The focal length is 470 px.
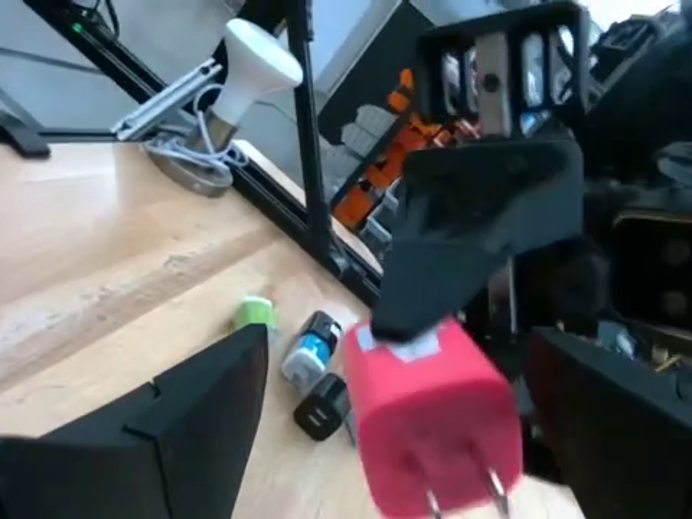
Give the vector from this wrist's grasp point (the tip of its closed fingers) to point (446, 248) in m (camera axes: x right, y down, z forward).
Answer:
(0.019, -0.022, 0.029)

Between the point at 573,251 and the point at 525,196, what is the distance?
1.66 inches

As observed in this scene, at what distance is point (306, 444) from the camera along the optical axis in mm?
338

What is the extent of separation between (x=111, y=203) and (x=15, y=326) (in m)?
0.17

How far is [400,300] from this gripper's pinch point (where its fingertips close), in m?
0.02

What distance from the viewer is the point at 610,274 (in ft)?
0.56

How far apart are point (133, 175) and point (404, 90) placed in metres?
2.34

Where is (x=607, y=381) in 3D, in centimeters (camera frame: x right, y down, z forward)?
(4.2, 2.0, 7.5)

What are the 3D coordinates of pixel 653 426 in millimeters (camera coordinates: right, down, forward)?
(44, 24, 65)

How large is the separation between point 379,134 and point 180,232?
228.0cm

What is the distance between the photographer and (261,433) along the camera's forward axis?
0.32 m

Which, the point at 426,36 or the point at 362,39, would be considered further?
the point at 362,39

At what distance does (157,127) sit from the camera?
0.53 meters

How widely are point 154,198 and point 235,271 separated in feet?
0.35

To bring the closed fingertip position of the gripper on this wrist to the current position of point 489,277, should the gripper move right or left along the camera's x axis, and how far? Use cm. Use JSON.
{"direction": "right", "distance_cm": 2.9}

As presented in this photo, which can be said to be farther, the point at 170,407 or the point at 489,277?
the point at 489,277

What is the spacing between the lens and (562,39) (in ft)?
0.49

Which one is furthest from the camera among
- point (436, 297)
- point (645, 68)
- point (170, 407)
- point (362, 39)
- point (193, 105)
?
point (362, 39)

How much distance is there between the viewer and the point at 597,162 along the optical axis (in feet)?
0.64

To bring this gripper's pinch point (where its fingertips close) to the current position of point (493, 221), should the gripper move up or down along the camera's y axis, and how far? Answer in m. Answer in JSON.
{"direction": "up", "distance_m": 0.031}

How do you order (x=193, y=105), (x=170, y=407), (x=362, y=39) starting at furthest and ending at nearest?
(x=362, y=39)
(x=193, y=105)
(x=170, y=407)

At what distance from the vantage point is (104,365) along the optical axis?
277mm

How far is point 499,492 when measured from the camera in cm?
9.9

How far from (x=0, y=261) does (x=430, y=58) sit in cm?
27.8

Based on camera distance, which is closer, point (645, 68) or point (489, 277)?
point (489, 277)

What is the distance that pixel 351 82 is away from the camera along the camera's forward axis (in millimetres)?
4589

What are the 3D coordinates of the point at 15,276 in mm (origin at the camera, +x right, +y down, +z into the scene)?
(-201, 10, 282)
